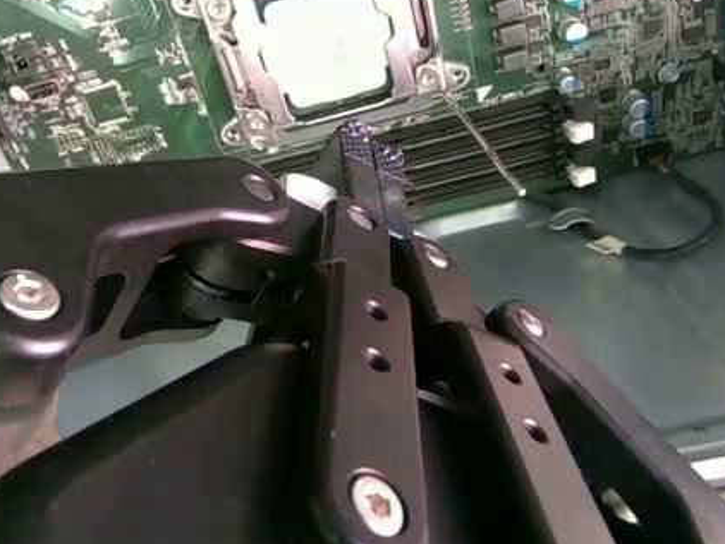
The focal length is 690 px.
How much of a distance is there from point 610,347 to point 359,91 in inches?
5.03

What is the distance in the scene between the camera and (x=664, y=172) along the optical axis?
0.947ft

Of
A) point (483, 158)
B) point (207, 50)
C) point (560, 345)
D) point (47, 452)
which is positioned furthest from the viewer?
point (483, 158)

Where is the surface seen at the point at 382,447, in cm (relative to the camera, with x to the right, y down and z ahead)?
(0.2, 1.8, 7.1)

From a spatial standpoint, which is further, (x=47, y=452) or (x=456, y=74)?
(x=456, y=74)

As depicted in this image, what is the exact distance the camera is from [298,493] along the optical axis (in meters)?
0.066

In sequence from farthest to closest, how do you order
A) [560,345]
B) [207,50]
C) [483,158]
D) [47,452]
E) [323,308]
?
[483,158] > [207,50] > [560,345] > [323,308] > [47,452]

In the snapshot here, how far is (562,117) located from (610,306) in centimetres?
7.7

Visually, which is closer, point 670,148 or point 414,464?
point 414,464

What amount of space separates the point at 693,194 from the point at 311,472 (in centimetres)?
25.1

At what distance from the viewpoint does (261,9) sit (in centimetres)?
24.0

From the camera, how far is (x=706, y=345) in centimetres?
22.5

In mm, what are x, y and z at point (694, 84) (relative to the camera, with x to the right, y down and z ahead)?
(133, -76, 280)

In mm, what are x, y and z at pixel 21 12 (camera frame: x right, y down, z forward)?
(-128, -97, 238)

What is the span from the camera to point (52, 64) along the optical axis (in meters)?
0.251

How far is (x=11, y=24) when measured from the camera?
0.241 meters

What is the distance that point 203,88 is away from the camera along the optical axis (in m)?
0.262

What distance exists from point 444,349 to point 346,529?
45mm

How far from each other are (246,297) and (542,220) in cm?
21.2

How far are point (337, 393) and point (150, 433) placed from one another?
0.020 m

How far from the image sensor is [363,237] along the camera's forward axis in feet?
0.373

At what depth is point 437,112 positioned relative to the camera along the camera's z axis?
276 mm
